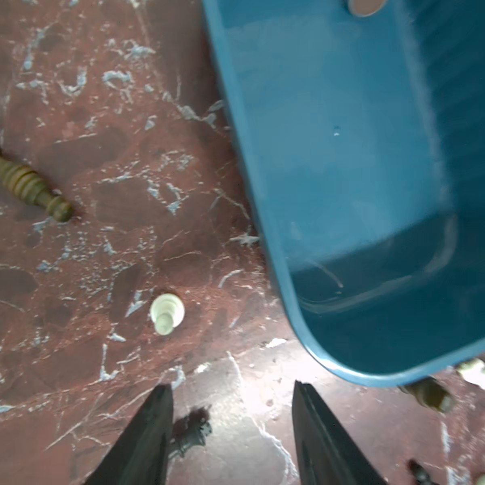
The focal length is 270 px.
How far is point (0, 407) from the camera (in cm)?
15.6
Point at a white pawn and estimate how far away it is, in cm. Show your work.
Position in the image: (165, 313)
Edge pixels: (151, 319), (183, 307)
Size in pixels = √((183 − 151)² + (319 − 307)²) = 34 px
Actual size ≈ 2.0 cm
Depth = focal length × actual size / size in pixels = 270 × 2.0 / 34 = 15.9 cm
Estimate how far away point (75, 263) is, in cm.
16.1
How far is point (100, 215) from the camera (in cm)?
16.3
